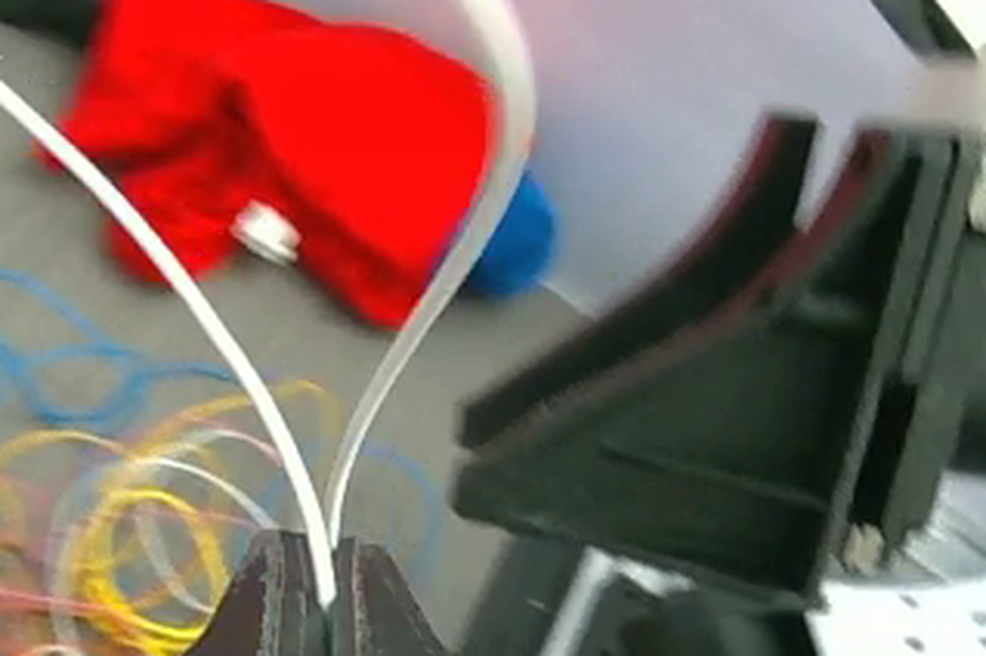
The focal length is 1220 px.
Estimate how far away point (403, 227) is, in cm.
61.9
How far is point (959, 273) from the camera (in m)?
0.243
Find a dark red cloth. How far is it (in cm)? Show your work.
Pixel: (227, 103)
Edges: (78, 89), (464, 200)
Apparent size = √((464 - 78)² + (200 - 89)²) = 402 px
True size ≈ 20.6 cm
Distance = focal length × true size / apparent size = 1220 × 20.6 / 402 = 62.5 cm
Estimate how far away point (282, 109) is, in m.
0.588
